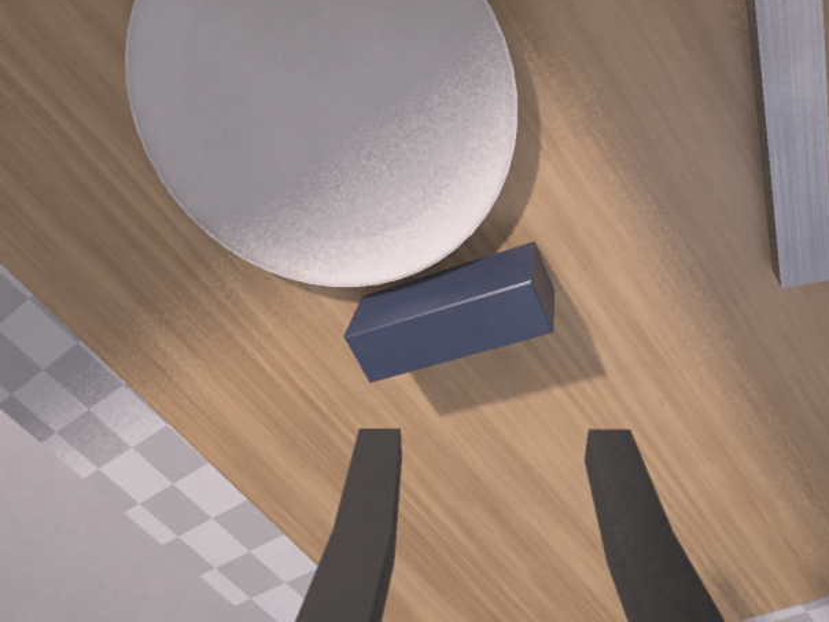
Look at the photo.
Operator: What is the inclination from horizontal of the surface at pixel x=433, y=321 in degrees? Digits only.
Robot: 0
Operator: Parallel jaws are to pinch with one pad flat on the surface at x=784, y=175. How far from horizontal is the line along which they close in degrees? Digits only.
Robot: 90
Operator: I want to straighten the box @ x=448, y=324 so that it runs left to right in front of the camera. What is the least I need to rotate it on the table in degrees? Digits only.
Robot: 25
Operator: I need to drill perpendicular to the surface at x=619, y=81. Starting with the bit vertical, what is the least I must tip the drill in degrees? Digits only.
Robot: 0
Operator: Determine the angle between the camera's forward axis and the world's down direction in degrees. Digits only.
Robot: 33
